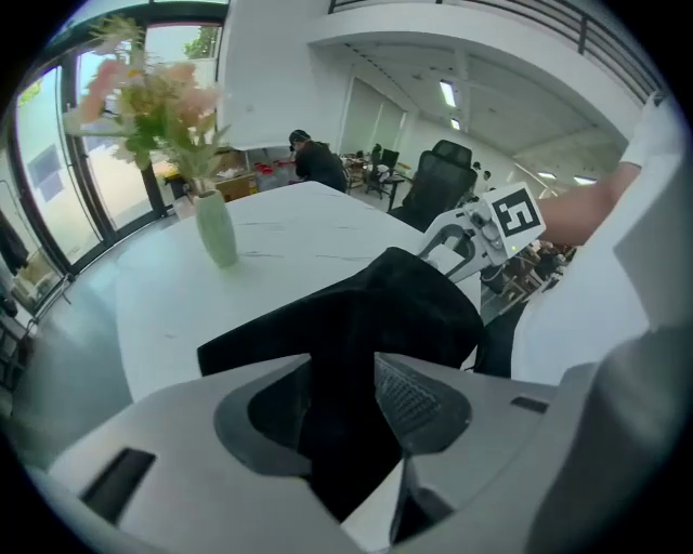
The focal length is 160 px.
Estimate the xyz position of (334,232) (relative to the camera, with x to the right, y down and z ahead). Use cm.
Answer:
(-2.9, -10.2, 38.9)

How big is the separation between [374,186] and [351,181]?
1.900 feet

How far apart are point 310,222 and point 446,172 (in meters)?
1.391

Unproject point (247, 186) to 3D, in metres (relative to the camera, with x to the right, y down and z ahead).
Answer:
(-1.051, -0.935, 1.474)

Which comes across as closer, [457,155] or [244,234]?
[244,234]

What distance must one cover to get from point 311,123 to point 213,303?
328.9 cm

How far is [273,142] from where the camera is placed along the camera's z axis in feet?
6.345

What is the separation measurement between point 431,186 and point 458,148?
0.412 m

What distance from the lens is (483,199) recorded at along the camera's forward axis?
0.173 m

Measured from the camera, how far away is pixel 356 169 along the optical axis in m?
3.685

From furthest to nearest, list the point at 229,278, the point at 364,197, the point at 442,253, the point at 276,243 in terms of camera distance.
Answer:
the point at 364,197, the point at 442,253, the point at 276,243, the point at 229,278

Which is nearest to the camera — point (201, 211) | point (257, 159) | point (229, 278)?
point (201, 211)

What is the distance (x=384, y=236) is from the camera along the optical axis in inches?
16.59

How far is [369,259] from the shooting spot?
343mm

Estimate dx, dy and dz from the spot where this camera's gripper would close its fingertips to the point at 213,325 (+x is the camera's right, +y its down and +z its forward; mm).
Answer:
(-191, 18, 76)

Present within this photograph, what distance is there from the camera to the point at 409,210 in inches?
56.44

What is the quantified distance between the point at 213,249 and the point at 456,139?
240.72 inches

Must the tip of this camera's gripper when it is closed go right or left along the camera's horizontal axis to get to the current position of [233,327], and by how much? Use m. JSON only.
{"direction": "left", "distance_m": 0.161}

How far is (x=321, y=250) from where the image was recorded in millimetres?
333

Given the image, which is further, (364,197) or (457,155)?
(364,197)

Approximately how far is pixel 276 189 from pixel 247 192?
1421mm

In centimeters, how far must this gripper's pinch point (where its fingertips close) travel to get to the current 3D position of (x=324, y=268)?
20.6

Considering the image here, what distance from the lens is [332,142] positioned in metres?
2.787

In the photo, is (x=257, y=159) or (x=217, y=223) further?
(x=257, y=159)

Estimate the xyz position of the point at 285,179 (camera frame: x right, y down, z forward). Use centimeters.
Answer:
(-81.5, -128.2, 195.4)

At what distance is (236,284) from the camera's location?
0.239 metres
